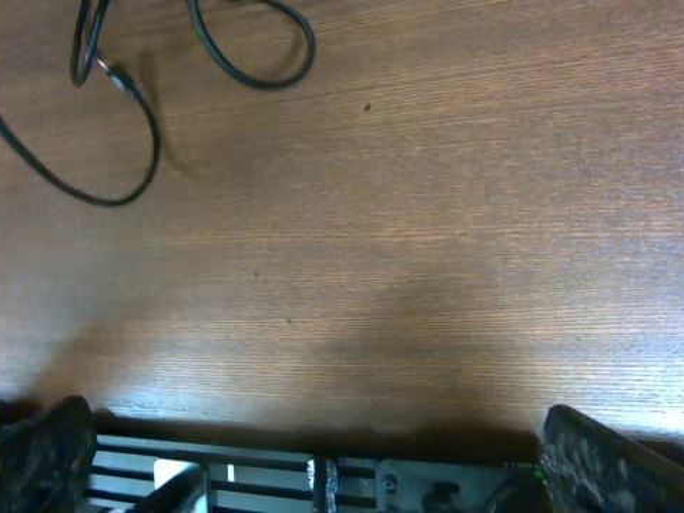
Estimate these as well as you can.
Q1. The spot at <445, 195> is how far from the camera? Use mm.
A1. 313 millimeters

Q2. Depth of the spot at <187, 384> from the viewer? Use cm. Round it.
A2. 37 centimeters

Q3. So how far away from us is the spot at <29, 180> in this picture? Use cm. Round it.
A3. 41 centimeters

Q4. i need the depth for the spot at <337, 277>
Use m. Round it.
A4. 0.33 meters

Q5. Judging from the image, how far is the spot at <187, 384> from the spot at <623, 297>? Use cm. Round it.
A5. 32 centimeters

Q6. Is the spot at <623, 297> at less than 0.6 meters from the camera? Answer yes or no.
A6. yes

